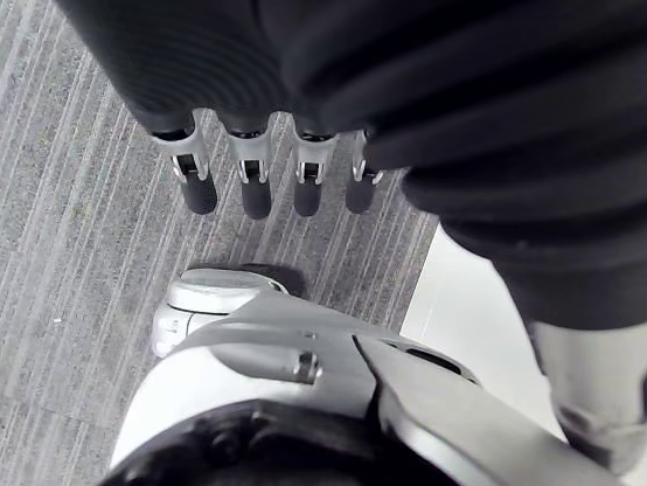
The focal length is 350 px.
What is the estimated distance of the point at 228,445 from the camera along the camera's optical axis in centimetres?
4.9

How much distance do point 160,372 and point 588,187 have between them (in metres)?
0.078

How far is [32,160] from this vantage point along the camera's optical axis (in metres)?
0.512

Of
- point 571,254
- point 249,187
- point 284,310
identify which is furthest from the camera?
point 249,187

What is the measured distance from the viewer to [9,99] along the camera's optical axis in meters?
0.507

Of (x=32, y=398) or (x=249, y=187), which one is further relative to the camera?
(x=32, y=398)

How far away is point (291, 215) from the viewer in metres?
0.544

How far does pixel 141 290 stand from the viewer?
53.1 centimetres

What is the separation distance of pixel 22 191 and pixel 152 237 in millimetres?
191

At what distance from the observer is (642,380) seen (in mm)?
75

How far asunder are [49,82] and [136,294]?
12.97 inches

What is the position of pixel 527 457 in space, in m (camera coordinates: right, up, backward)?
(0.035, -0.037, -0.061)

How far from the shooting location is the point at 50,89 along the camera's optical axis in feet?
1.678

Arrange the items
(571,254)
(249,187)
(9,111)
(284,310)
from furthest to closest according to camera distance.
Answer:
(9,111), (249,187), (284,310), (571,254)

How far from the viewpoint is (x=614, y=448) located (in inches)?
3.41

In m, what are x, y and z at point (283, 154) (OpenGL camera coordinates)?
(-0.061, 0.135, -0.539)

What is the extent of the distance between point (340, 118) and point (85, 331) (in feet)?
1.966

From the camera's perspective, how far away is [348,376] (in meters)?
0.065

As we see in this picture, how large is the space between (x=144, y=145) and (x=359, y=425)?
56.8 cm

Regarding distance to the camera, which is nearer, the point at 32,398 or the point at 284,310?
the point at 284,310

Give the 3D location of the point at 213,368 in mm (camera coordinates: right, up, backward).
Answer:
(-20, -23, -63)

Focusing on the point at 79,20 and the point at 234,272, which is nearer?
the point at 79,20

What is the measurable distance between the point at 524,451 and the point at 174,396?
0.204 feet
